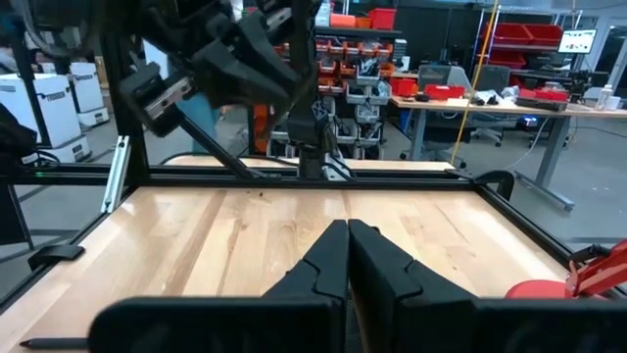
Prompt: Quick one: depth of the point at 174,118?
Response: 0.27 meters

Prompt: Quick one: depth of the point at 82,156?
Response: 2.92 meters

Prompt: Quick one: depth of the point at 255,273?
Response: 0.42 meters

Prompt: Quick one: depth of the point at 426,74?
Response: 2.89 meters

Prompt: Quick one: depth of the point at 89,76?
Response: 3.23 meters

